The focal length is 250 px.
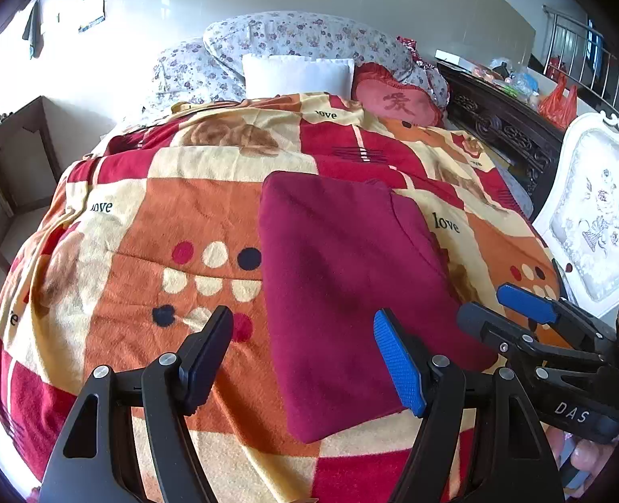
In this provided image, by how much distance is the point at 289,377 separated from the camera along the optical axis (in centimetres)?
15.6

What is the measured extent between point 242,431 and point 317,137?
0.506 m

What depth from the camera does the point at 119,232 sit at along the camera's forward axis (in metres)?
0.251

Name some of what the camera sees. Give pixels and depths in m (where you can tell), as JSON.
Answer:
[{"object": "patterned blanket", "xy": [186, 213], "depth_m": 0.293}, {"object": "white chair", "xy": [587, 229]}, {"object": "red heart cushion", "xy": [398, 101], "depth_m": 0.771}, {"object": "dark carved sideboard", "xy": [506, 125]}, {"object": "dark red fleece garment", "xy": [346, 286], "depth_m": 0.198}]

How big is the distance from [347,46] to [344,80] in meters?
0.195

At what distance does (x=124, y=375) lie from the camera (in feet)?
0.200

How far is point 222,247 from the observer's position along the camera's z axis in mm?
275

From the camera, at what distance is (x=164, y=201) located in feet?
0.965

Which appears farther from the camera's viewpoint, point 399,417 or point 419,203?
point 419,203

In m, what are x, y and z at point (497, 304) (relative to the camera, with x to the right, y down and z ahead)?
(0.269, 0.074, 0.271)

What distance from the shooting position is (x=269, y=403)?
0.586 feet

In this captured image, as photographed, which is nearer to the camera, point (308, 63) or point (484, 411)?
point (484, 411)

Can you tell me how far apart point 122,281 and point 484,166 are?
2.900ft

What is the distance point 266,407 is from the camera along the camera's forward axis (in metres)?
0.175

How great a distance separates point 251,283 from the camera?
0.250 metres

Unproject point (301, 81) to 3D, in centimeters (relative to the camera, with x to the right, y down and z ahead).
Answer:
(-2.2, -56.3, 67.7)

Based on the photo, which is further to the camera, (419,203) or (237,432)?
(419,203)

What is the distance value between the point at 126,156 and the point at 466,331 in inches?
19.28
